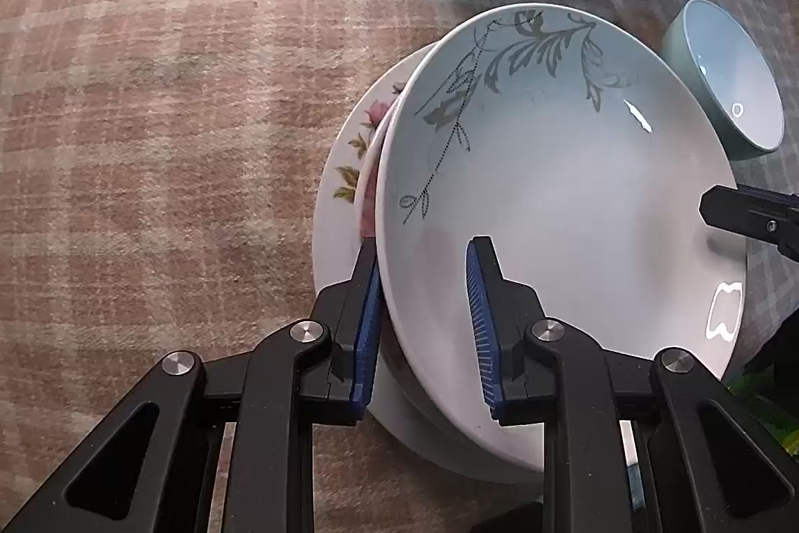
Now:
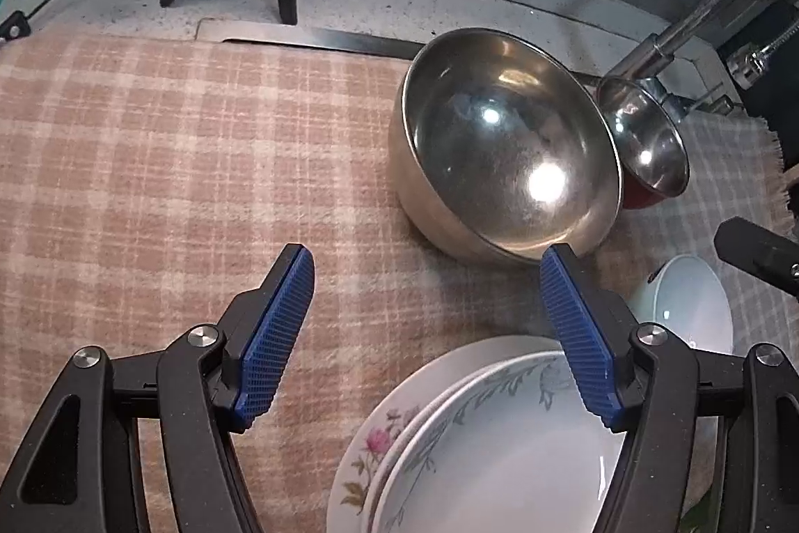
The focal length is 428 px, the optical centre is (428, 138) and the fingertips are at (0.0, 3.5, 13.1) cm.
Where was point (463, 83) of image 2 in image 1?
out of view
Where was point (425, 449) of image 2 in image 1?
[452, 107]
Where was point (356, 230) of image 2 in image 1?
out of view
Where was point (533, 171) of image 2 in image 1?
out of view
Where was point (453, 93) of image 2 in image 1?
out of view
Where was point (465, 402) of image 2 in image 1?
[495, 56]
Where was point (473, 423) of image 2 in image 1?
[511, 95]
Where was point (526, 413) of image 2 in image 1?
[572, 106]
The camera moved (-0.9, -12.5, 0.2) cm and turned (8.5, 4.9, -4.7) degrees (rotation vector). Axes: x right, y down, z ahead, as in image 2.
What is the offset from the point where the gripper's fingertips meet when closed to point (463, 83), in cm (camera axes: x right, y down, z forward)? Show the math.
Same point in image 1: out of view, so can't triangulate
Depth by eye ≈ 25.5 cm
Right of the camera = (x − centre x) × depth / focal length = (463 − 428) × 25.5 / 428 = 2.1 cm
Down from the camera = (y − centre y) × depth / focal length = (83 − 138) × 25.5 / 428 = -3.3 cm
Offset = (right, down, depth) − fingertips = (2.1, -3.3, 25.5) − (0.0, 3.5, 13.1) = (2.1, -6.8, 12.4) cm
Would closing now pinch that exact spot? no
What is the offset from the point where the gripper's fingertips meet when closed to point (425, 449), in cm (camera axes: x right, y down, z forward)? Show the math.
Same point in image 1: (452, 107)
Lens distortion: too large to triangulate
Depth by eye ≈ 15.4 cm
Right of the camera ≈ -0.1 cm
Down from the camera ≈ 13.9 cm
Offset = (right, down, depth) − fingertips = (-0.1, 13.9, 15.4) − (0.0, 3.5, 13.1) = (-0.1, 10.4, 2.3) cm
Would closing now pinch that exact spot? no
